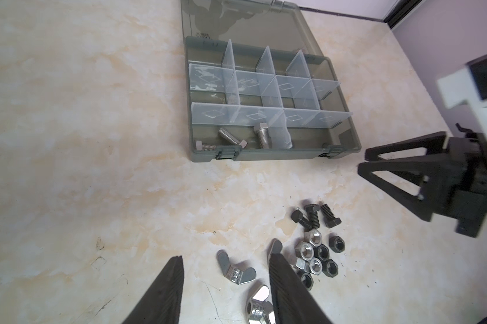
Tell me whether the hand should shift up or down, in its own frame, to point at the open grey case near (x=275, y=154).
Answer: down
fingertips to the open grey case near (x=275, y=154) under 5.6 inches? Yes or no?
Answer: no
